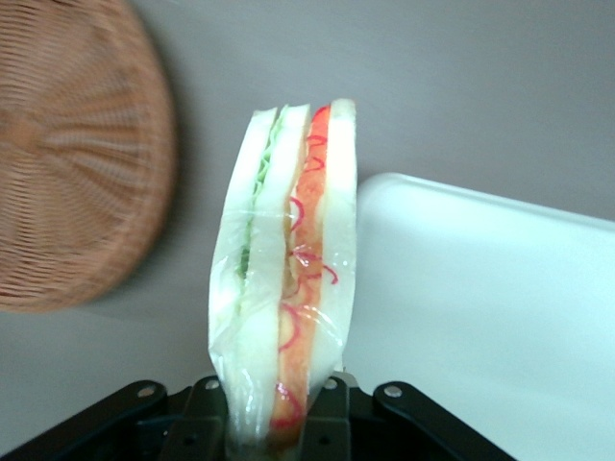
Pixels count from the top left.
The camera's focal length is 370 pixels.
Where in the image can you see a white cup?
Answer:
Can't see any white cup
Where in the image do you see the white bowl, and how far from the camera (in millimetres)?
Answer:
No white bowl visible
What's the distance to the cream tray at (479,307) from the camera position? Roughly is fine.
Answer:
323 millimetres
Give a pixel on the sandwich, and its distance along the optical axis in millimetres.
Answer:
(286,289), 124 millimetres
